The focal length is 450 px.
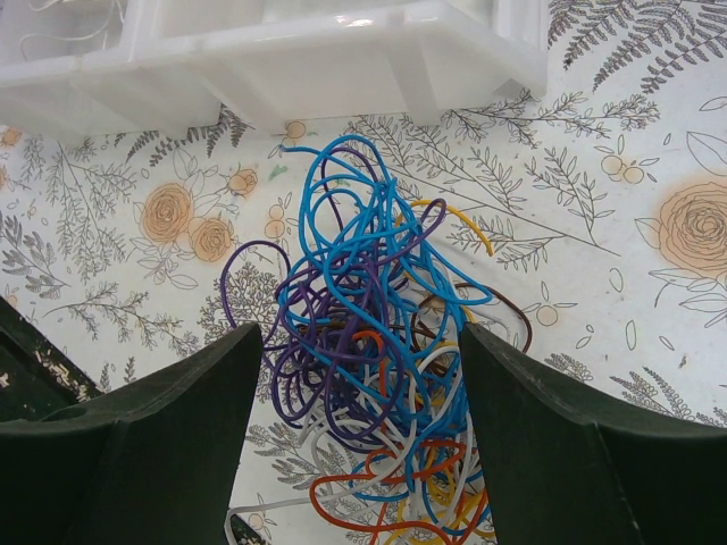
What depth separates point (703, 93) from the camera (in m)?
0.200

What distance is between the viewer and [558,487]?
0.247ft

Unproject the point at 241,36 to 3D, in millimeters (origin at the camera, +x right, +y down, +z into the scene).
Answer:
(-51, -100, 185)

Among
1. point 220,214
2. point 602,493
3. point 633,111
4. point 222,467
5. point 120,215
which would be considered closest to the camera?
point 602,493

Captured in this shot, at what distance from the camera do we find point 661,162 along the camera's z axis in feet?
0.656

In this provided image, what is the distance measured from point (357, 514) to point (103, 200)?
0.838ft

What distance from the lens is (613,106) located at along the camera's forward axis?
21.1 cm

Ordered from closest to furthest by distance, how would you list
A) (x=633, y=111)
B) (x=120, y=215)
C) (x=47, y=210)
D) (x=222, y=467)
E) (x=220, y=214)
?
(x=222, y=467) < (x=633, y=111) < (x=220, y=214) < (x=120, y=215) < (x=47, y=210)

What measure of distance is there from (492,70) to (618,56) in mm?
80

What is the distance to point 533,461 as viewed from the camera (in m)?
0.087

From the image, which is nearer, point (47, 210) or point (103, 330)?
point (103, 330)

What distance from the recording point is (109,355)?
275 millimetres

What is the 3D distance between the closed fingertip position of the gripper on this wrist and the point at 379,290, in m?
0.022

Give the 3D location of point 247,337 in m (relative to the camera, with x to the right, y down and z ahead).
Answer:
(-0.034, 0.018, 0.130)

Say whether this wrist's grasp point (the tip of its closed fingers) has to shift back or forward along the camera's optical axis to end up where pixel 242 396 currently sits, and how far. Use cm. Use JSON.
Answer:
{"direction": "back", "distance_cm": 2.2}

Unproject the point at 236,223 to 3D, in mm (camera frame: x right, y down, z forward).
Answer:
(-75, -32, 264)

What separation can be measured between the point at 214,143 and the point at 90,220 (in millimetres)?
105

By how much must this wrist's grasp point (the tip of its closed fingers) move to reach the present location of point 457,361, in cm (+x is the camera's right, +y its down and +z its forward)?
(4.4, 1.9, 5.5)

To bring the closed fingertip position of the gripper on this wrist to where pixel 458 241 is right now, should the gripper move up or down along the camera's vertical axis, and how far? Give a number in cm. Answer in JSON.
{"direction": "up", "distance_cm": 3.7}

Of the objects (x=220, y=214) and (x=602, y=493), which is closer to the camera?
(x=602, y=493)

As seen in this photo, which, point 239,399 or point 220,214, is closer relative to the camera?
point 239,399

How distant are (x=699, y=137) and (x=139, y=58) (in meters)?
0.255

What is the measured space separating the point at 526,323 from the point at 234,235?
6.61 inches

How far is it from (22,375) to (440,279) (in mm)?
298

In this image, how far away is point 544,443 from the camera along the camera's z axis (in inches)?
3.19

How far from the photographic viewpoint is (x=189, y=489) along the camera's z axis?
90mm

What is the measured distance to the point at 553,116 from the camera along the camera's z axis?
218mm
